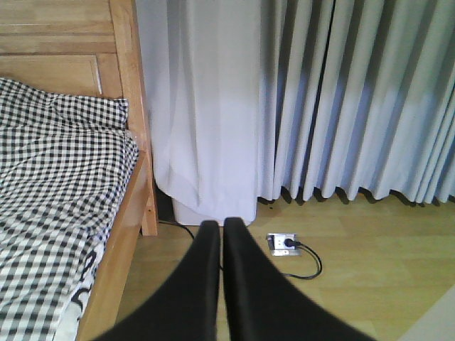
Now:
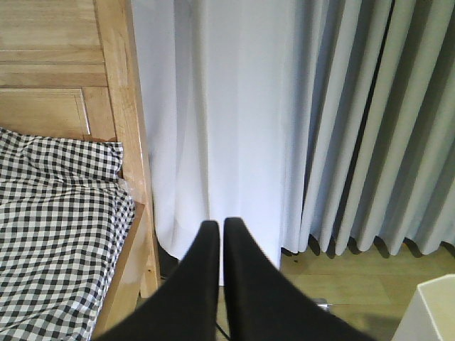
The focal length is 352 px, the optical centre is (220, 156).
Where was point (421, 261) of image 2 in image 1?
[375, 206]
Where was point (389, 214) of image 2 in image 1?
[347, 166]
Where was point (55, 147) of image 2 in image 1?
[75, 101]
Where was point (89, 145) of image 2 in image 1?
[102, 100]
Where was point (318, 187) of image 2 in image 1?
[287, 142]
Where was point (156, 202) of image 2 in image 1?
[154, 152]
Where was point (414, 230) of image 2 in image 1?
[369, 181]
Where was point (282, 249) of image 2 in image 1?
[259, 197]
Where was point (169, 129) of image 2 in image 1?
[164, 91]
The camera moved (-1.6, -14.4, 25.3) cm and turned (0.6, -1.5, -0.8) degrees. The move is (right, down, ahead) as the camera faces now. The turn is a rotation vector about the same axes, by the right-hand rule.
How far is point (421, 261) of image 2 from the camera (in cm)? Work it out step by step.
In image 1: (375, 206)
Lens distortion: small
Without the rotation = (375, 206) rotated by (-0.6, 1.5, 0.8) degrees = (386, 213)
Disparity in y = 213 − 261 = -48 px
Pixels from centre = 213 − 156 = 57 px
Depth = (focal length × move down − pixels from centre × move ahead) ÷ disparity = (352 × (-14.4) − 57 × 25.3) ÷ (-48) = (-5068.8 − 1442.1) ÷ (-48) = -6510.9 ÷ (-48) = 135.6 cm
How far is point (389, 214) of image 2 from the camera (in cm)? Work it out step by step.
In image 1: (347, 166)
Lens distortion: small
Without the rotation = (347, 166) rotated by (-0.6, 1.5, 0.8) degrees = (357, 172)
Disparity in y = 172 − 214 = -42 px
Pixels from centre = 172 − 156 = 16 px
Depth = (focal length × move down − pixels from centre × move ahead) ÷ disparity = (352 × (-14.4) − 16 × 25.3) ÷ (-42) = (-5068.8 − 404.8) ÷ (-42) = -5473.6 ÷ (-42) = 130.3 cm
